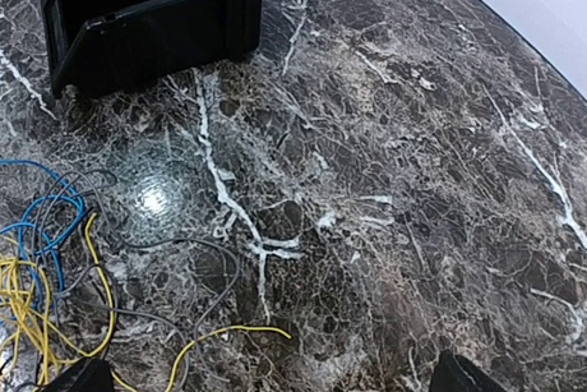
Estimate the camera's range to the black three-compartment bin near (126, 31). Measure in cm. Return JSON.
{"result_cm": 27.9}
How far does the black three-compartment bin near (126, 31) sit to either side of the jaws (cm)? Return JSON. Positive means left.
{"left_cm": 9.9}
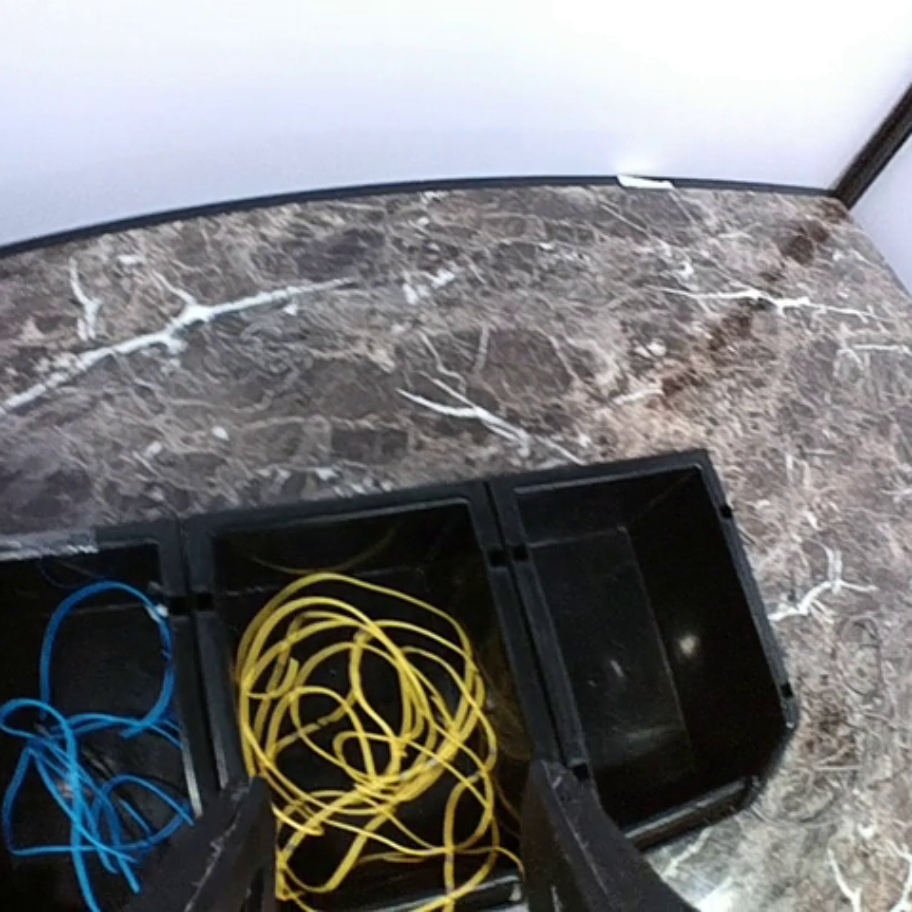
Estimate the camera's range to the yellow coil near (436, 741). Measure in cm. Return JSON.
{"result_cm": 27.3}
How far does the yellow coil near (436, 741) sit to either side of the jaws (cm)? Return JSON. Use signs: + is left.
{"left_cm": -1.9}
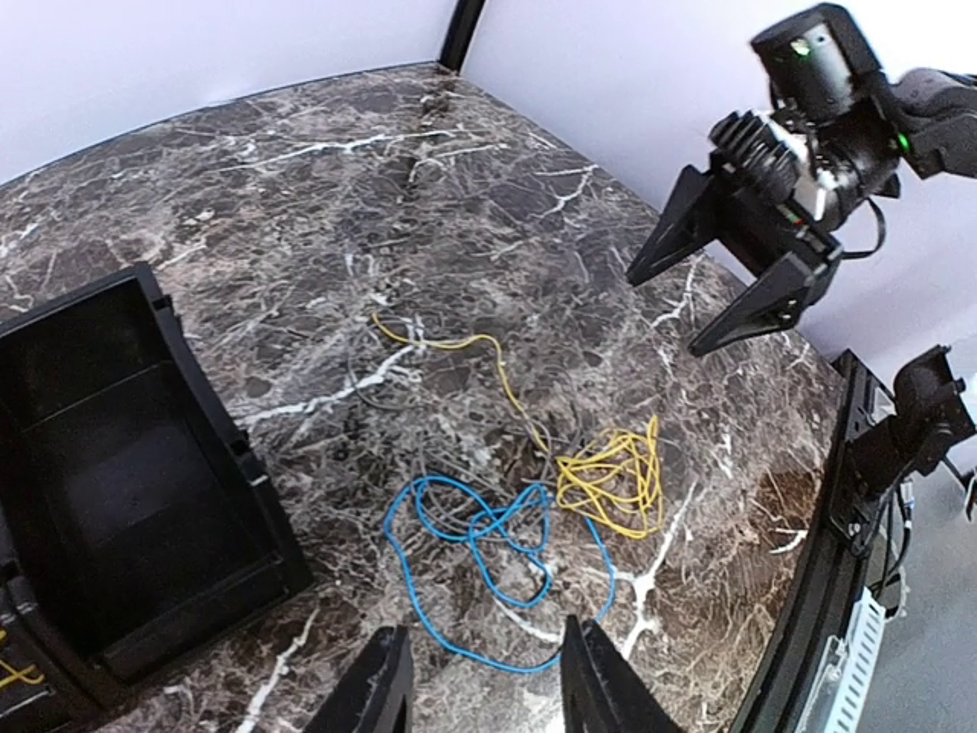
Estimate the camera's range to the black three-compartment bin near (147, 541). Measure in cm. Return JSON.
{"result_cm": 22.5}
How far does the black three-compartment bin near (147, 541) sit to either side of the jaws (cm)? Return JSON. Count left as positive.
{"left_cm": 17.4}
